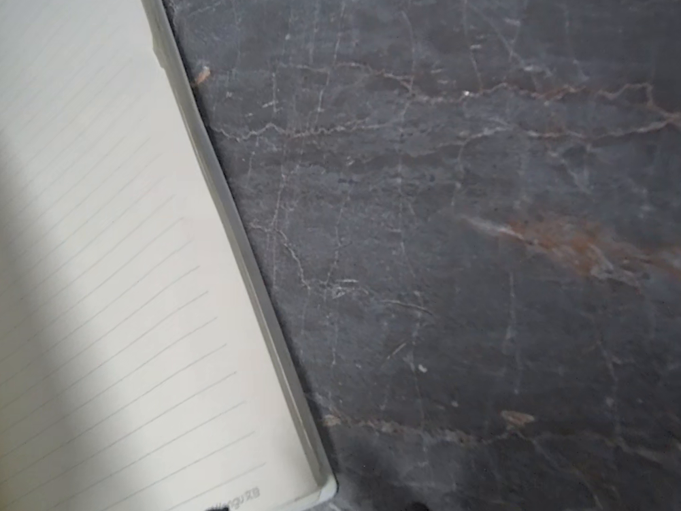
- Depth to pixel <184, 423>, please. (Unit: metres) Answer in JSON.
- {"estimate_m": 0.137}
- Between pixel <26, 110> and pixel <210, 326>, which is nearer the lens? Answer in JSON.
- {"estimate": "pixel <210, 326>"}
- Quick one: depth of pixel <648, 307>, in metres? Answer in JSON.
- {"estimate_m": 0.101}
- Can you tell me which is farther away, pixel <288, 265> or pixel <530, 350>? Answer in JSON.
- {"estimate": "pixel <288, 265>"}
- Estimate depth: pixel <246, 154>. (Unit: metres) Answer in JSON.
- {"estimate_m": 0.148}
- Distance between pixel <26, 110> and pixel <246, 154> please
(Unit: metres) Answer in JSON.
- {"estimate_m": 0.119}
